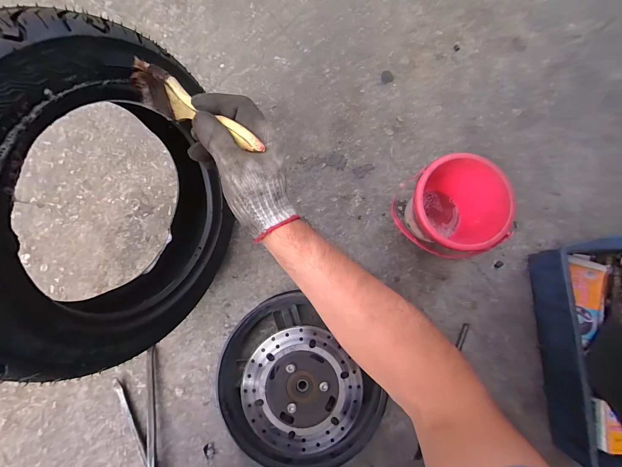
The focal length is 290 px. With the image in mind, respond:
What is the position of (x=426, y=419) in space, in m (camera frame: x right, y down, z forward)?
(0.101, 0.162, 0.254)

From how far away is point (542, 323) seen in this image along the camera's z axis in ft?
1.828

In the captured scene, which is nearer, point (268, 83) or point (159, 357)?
point (159, 357)

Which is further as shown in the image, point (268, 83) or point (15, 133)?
point (268, 83)

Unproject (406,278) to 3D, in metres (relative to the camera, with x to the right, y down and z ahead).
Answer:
(0.183, 0.086, 0.557)

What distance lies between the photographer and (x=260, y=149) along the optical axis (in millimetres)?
273

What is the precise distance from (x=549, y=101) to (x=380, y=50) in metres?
0.379

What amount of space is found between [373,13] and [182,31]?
1.361ft

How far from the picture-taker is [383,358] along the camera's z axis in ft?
0.905

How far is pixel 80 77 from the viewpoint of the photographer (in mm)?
260

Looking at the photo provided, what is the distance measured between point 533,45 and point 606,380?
687 millimetres

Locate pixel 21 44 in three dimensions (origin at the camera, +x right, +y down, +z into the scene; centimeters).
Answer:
(-21.7, -14.1, 21.9)

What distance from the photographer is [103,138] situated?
0.592m

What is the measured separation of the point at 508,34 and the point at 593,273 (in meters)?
0.540

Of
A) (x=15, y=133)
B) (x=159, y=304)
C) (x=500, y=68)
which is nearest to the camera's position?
(x=15, y=133)

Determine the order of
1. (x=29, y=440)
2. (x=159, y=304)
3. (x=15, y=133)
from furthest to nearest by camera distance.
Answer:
(x=29, y=440) → (x=159, y=304) → (x=15, y=133)

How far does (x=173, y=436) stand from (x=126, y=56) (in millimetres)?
588

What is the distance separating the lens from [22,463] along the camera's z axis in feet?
1.686

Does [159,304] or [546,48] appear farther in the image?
[546,48]

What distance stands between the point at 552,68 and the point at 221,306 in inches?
34.06

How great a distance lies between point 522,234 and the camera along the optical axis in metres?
0.589

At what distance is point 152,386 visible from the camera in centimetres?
51.6

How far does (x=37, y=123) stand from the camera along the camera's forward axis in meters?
0.240
